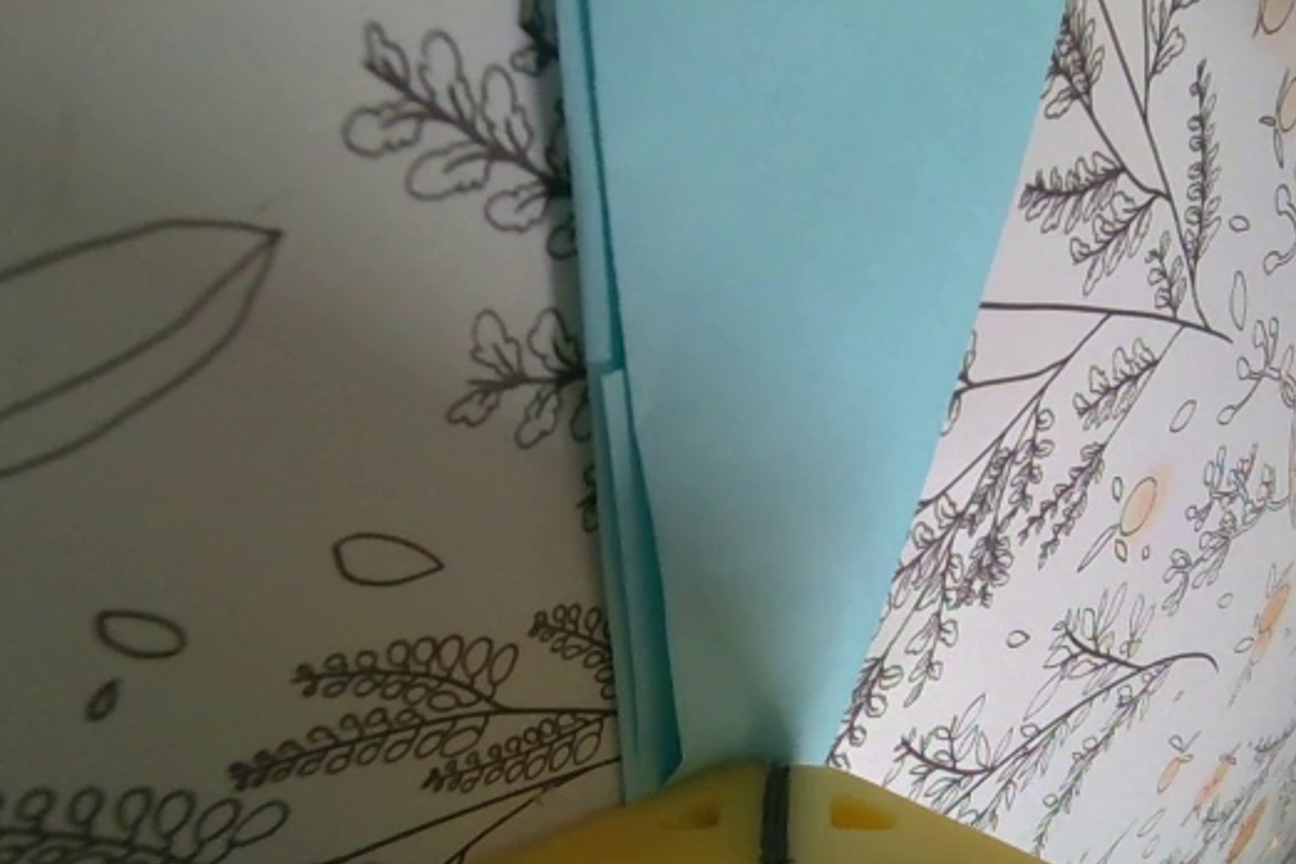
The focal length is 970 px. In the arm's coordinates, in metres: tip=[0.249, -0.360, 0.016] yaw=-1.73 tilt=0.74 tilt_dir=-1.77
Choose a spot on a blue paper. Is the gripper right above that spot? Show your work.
Blue paper: pixel (805, 50)
Spot straight below the gripper: (754, 802)
Gap right in the picture ≈ 0.002 m
Gap up in the picture ≈ 0.068 m
Picture right, in the arm's axes = (cos(yaw), sin(yaw)) = (cos(-1.73), sin(-1.73)) = (-0.159, -0.987)
Picture up, in the arm's axes = (-sin(yaw), cos(yaw)) = (0.987, -0.159)
Move = gap right × picture right + gap up × picture up = 0.002 × (-0.159, -0.987) + 0.068 × (0.987, -0.159) = (0.067, -0.013) m
Goal = tip + move = (0.249, -0.360) + (0.067, -0.013) = (0.316, -0.373) m
Distance to move = √(0.067² + (-0.013)²) = 0.068 m
Lined up (within 0.02 m)? 0.068 ≥ 0.02, so no
